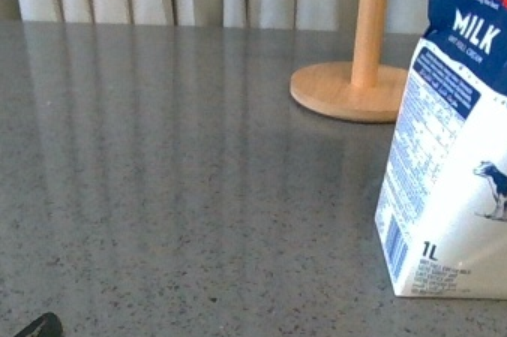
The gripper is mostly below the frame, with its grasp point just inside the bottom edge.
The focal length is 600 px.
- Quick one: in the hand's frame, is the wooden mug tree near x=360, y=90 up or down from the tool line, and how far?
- 4.2 inches down
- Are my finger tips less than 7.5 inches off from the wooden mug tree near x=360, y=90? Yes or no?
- No
